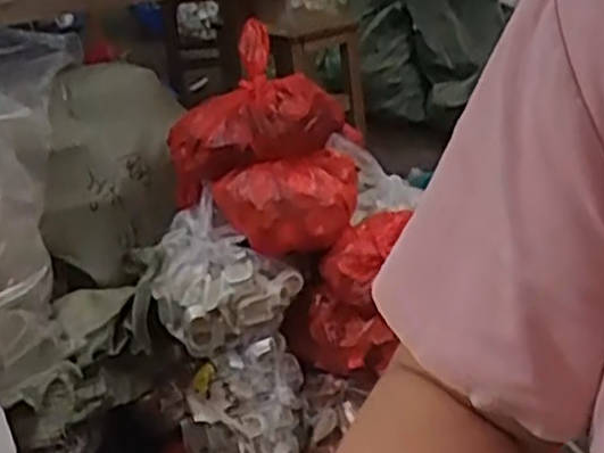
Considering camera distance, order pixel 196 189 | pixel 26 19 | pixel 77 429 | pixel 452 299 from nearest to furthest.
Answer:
pixel 452 299
pixel 77 429
pixel 196 189
pixel 26 19

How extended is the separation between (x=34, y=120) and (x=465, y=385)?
1130 millimetres

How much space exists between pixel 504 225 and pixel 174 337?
107.0 centimetres

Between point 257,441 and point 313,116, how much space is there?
20.25 inches

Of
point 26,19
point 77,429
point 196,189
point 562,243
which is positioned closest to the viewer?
point 562,243

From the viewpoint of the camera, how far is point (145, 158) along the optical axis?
1442 mm

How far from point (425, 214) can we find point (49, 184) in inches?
41.83

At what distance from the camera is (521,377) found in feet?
0.973

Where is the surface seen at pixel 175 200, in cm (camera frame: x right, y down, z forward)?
(-21.9, -4.4, 144.1)

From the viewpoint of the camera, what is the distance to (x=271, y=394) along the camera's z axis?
47.56 inches

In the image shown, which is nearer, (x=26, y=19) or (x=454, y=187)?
(x=454, y=187)

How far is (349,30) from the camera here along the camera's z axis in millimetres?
2301

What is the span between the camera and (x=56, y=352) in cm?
111.8

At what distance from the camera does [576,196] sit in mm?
260

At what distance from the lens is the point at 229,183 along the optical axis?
1279mm

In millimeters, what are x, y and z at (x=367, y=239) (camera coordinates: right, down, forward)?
(99, 20, 1228)

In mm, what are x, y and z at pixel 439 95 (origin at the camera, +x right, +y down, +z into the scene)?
(475, -454, 2823)

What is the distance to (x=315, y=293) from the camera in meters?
1.254

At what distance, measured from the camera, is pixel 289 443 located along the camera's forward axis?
121.4 centimetres

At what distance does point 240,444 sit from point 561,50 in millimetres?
976

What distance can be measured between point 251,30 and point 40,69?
381mm

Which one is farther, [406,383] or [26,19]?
[26,19]

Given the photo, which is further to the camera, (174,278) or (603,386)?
(174,278)
